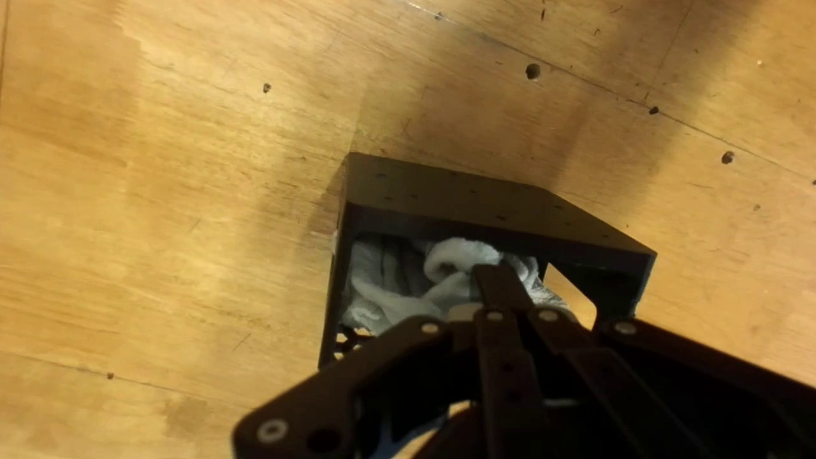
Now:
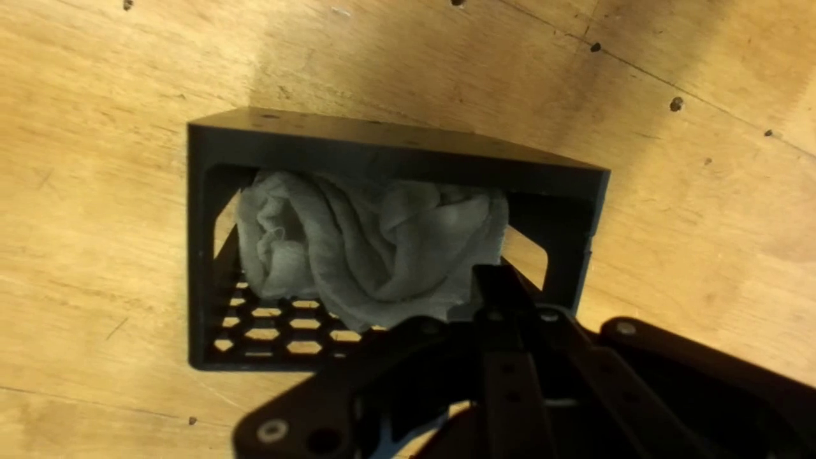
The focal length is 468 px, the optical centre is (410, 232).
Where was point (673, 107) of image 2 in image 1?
[724, 160]
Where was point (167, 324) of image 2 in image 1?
[280, 340]
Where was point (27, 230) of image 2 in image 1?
[179, 263]
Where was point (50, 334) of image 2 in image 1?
[190, 345]
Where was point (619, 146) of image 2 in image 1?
[672, 195]
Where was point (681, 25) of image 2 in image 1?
[734, 89]
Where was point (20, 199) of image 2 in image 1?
[176, 239]
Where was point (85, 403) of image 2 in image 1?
[213, 401]
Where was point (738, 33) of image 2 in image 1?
[788, 94]
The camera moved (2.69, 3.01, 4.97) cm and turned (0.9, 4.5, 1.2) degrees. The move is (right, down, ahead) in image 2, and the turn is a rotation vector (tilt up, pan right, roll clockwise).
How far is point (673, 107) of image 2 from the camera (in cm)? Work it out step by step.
In image 1: (724, 160)
Lens distortion: small
Corrected for the turn = (724, 160) rotated by (-0.9, -4.5, -1.2) degrees = (671, 165)
Shift in y = 165 - 107 = 58 px
Pixels from centre = 165 - 232 = -67 px
Depth = (focal length * move down - pixels from centre * move ahead) / shift = (468 * 3.01 - (-67) * 4.97) / 58 = (1408.68 - (-332.99)) / 58 = 1741.67 / 58 = 30.0 cm
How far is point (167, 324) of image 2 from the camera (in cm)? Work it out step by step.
In image 1: (280, 340)
Lens distortion: small
Corrected for the turn = (280, 340) rotated by (-0.9, -4.5, -1.2) degrees = (241, 354)
Shift in x = 241 - 167 = 74 px
Pixels from centre = 241 - 410 = -169 px
Depth = (focal length * move right - pixels from centre * move ahead) / shift = (468 * 2.69 - (-169) * 4.97) / 74 = (1258.92 - (-839.93)) / 74 = 2098.85 / 74 = 28.4 cm
